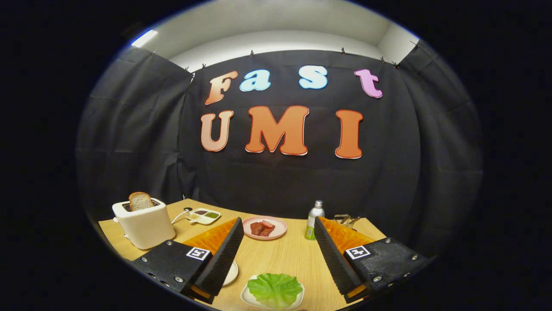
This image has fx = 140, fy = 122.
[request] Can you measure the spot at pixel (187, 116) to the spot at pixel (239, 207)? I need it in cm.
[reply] 99.8 centimeters
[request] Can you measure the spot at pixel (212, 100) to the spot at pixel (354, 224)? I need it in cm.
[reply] 133.9 centimeters
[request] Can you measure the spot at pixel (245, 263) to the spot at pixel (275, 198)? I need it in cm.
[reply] 50.5 centimeters
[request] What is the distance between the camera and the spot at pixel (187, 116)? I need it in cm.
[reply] 101.9 centimeters
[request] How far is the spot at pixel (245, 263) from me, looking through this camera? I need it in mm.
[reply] 305 millimeters
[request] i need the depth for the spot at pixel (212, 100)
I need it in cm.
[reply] 95.6 centimeters
